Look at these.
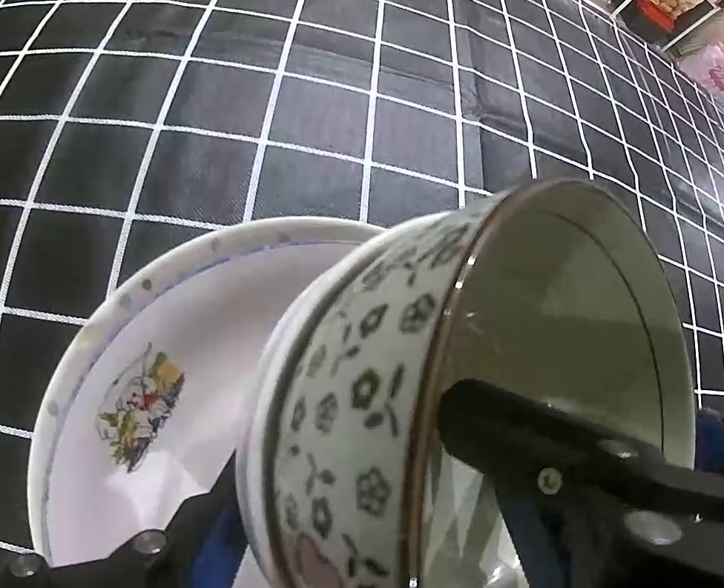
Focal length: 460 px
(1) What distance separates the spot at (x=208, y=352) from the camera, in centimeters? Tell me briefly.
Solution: About 13.3 cm from the camera.
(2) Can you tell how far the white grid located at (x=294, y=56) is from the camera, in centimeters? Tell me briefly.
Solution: 22.0 cm, roughly.
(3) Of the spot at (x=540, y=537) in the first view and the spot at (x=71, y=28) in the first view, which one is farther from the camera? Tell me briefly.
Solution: The spot at (x=71, y=28) in the first view, I'd say.
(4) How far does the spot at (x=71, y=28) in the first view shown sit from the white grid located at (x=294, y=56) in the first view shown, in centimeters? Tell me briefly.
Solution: Somewhere around 13.4 cm.
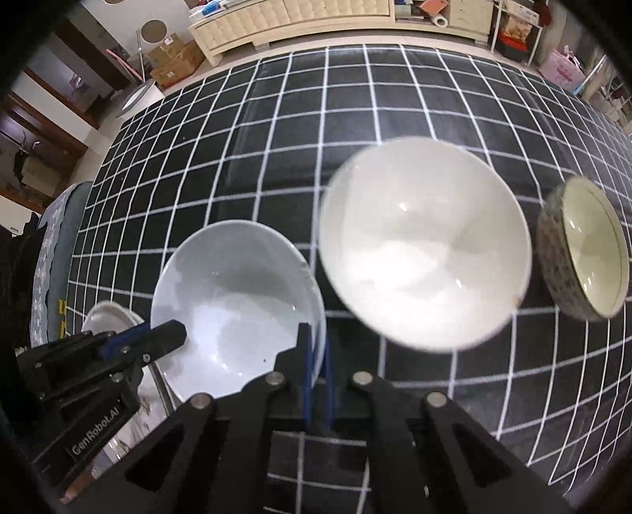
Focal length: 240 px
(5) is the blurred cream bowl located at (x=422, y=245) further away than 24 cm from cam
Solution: no
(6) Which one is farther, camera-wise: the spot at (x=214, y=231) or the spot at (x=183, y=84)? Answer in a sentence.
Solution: The spot at (x=183, y=84) is the farther one.
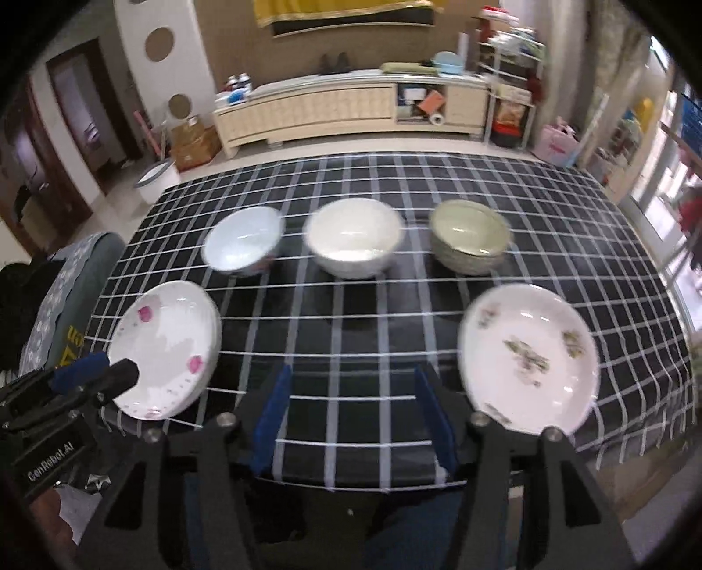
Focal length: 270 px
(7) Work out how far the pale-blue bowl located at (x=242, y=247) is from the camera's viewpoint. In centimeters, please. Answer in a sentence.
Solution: It's about 35.7 cm away.
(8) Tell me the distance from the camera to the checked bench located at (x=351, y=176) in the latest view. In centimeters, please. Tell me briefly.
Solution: About 46.5 cm.
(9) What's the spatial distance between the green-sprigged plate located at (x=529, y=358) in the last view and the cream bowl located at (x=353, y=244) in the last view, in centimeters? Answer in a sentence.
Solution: My estimate is 25.7 cm.
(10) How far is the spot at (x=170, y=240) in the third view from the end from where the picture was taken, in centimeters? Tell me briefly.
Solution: About 17.3 cm.
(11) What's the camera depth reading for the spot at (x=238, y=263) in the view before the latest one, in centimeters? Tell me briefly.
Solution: Approximately 15.4 cm.
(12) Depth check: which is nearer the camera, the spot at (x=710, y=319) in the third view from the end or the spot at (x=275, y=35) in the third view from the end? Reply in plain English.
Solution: The spot at (x=275, y=35) in the third view from the end, I think.
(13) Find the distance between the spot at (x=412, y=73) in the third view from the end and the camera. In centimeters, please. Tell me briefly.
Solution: Roughly 24.2 cm.
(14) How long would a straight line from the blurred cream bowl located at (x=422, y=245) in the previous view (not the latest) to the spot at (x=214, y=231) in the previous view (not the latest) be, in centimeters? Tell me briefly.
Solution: Estimated: 13.6 cm.
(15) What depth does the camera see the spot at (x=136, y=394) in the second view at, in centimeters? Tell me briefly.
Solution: 8.6 cm.
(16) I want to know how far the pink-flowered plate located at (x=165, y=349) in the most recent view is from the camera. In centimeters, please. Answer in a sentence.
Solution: That's 28.3 cm.
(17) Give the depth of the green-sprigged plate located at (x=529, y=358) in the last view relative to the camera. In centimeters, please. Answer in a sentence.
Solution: It's about 24.3 cm away.
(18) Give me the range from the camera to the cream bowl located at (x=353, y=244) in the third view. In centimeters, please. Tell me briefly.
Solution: Somewhere near 34.6 cm.
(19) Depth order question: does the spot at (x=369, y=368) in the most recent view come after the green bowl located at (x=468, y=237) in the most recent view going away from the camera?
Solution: no
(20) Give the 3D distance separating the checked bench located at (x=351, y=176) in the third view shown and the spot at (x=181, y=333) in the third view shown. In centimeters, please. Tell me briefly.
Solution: 38.9 cm or so.
